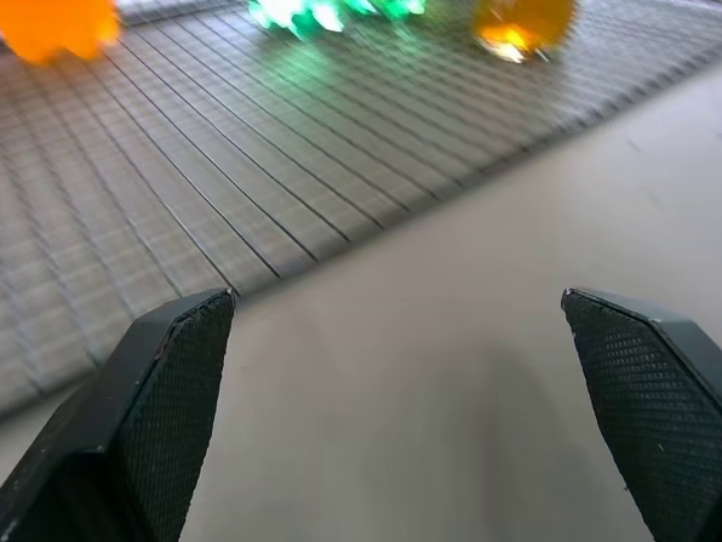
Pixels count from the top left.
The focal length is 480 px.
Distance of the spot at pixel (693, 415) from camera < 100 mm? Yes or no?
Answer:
Yes.
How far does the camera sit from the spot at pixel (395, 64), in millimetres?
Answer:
About 272 mm.
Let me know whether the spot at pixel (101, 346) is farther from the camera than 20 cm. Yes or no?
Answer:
No.
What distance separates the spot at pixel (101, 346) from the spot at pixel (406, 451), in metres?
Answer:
About 0.084 m.
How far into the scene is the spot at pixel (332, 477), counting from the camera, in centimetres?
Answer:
About 10.2 cm.
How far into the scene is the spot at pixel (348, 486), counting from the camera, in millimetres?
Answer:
About 101 mm.
